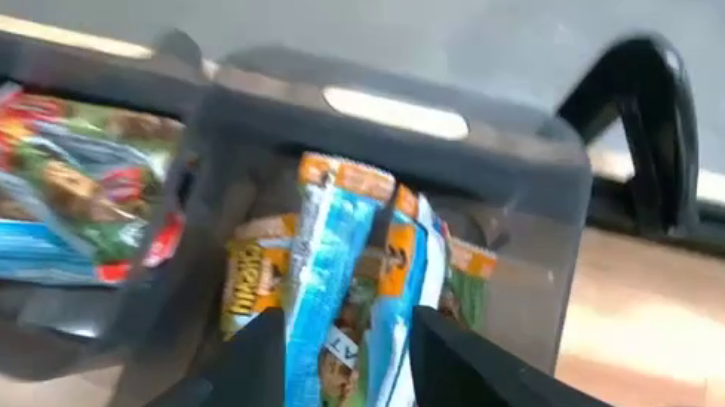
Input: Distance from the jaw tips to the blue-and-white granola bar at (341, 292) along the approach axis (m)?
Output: 0.07m
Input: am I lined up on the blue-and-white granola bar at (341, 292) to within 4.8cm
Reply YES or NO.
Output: YES
